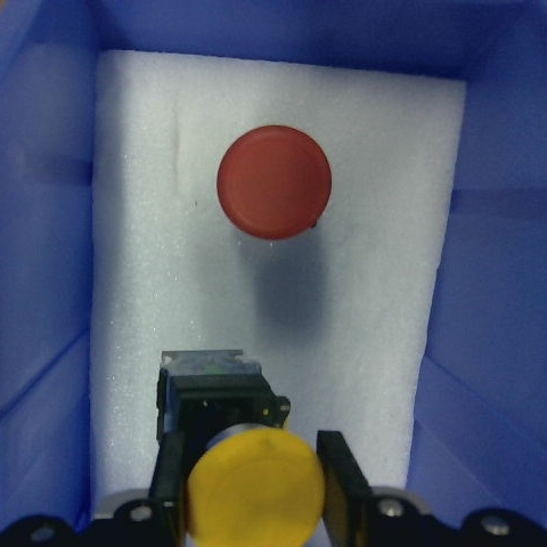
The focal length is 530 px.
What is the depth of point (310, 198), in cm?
18.6
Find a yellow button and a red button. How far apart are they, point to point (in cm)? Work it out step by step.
Yellow button: at (255, 489), depth ~ 14.0 cm
Red button: at (272, 179), depth ~ 18.5 cm
Offset across the image ~ 9.1 cm
Depth offset = 18.5 - 14.0 = 4.5 cm
Distance = sqrt(offset across the image**2 + depth offset**2) = sqrt(9.1**2 + 4.5**2) = 10.2 cm
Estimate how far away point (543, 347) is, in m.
0.179
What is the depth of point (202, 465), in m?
0.140
